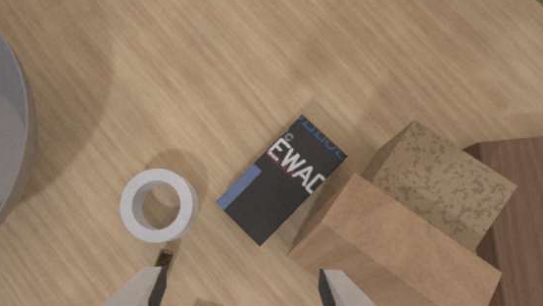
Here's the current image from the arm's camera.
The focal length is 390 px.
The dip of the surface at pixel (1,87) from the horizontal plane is 44°.
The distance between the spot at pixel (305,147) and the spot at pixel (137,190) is 11.2cm.
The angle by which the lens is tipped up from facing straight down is 11°.
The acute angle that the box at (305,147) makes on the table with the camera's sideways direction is 46°.
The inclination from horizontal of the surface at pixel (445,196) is 0°.
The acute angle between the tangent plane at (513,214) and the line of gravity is 90°.
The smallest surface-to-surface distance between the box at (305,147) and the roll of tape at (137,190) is 1.5cm.
